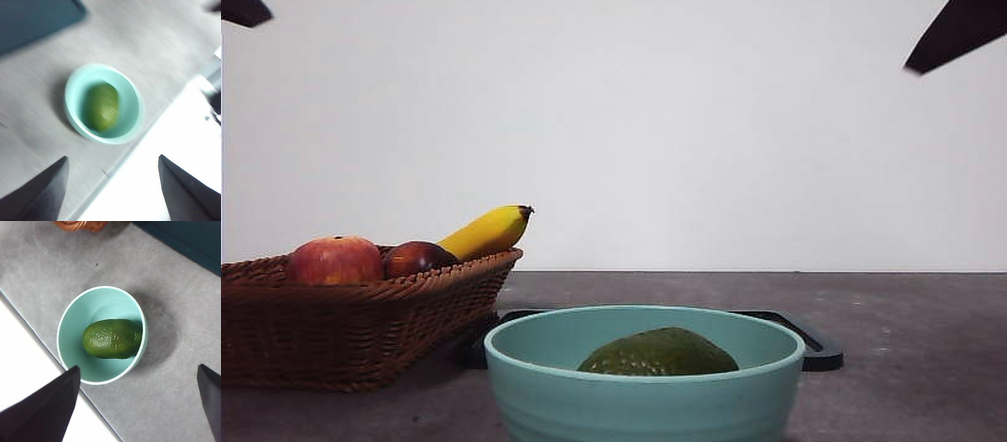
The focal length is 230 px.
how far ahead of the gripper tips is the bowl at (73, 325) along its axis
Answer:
The bowl at (73, 325) is 189 millimeters ahead.
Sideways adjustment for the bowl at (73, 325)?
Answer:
It's 88 millimeters to the left.
